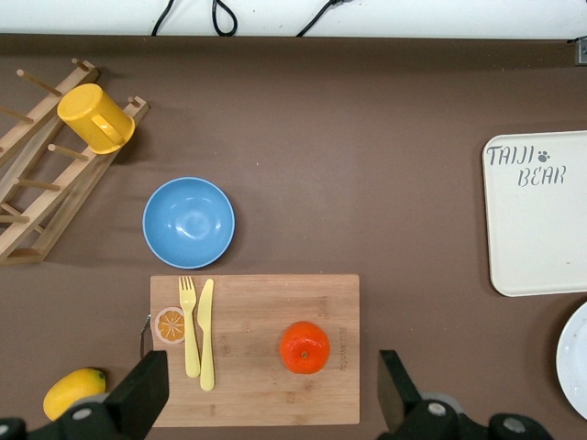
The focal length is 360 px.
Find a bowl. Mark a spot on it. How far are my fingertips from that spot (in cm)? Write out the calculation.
Where the fingertips would meet: pixel (274, 358), depth ≈ 16.4 cm
Bowl: pixel (188, 215), depth ≈ 55.3 cm
Forward = object depth − fingertip depth = 55.3 − 16.4 = 38.9 cm
Right of the fingertips ≈ -15.8 cm
Down from the fingertips ≈ -7.5 cm
Distance = √(forward² + right² + down²) = √(38.9² + (-15.8)² + (-7.5)²) = 42.7 cm
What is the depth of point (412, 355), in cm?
57.1
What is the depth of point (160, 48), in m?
0.574
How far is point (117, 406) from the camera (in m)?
0.113
